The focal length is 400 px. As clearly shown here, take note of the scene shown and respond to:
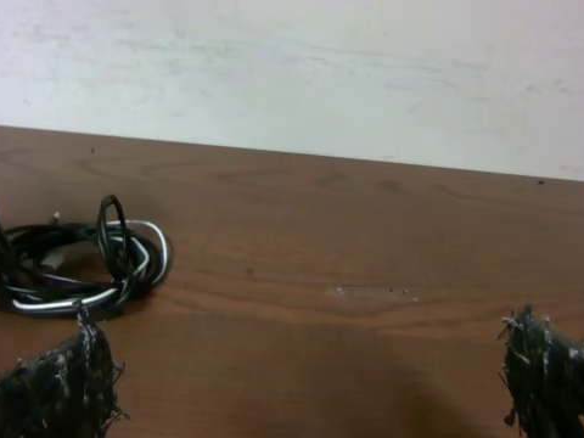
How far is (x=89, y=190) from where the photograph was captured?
0.477m

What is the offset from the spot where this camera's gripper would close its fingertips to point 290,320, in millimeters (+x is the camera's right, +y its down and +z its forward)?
(-3, 47, 222)

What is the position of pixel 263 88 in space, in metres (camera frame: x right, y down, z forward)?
(-0.040, -0.183, 0.552)

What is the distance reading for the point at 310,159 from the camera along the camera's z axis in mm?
579

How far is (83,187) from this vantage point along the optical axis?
1.572 feet

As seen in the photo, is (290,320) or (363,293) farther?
(363,293)

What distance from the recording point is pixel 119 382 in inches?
10.38

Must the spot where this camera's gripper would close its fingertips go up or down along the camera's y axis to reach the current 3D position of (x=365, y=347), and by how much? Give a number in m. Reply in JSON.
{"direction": "down", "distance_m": 0.063}

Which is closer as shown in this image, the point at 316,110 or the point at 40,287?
the point at 40,287

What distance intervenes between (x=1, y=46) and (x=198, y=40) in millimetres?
286

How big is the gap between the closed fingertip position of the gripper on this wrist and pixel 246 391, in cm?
18.8

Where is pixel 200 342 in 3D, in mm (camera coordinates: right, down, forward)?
(-68, 92, 296)

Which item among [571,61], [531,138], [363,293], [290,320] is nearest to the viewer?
[290,320]

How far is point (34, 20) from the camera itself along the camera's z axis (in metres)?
0.536

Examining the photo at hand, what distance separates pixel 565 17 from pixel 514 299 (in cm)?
36.9

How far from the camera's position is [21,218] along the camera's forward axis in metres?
0.421

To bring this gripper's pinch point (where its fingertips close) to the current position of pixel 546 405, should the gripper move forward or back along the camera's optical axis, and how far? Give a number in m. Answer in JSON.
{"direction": "back", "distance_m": 0.022}

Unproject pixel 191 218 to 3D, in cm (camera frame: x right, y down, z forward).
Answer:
(-11.0, -0.1, 43.7)

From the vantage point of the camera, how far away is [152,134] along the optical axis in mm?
605

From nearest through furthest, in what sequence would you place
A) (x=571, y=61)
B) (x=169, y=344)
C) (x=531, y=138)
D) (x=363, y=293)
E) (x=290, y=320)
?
(x=169, y=344) → (x=290, y=320) → (x=363, y=293) → (x=571, y=61) → (x=531, y=138)

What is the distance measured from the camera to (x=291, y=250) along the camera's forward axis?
39.5 cm

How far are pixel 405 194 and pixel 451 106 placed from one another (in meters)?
0.147

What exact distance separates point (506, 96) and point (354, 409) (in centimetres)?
46.8

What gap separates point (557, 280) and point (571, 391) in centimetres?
37.3

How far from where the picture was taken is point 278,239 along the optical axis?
41.0cm

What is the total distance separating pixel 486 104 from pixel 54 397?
584 mm

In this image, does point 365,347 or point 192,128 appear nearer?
point 365,347
